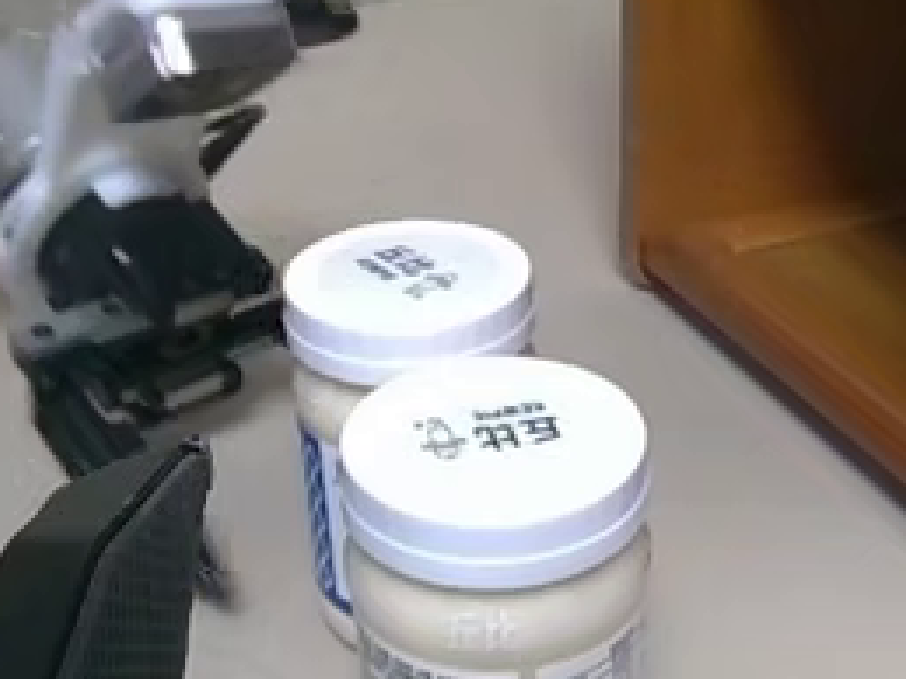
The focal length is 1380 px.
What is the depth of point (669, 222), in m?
0.43
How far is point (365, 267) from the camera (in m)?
0.29
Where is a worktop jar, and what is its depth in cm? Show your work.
Location: (494, 474)
Endpoints: (358, 624), (641, 624)
Span in pixels = 641 - 358 = 283 px
Physical span ≈ 4.8 cm
Depth = focal length · physical span / span in pixels = 1380 · 4.8 / 283 = 23.4 cm
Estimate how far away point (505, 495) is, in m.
0.22
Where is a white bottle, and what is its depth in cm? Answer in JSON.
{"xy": [386, 299], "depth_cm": 28.2}
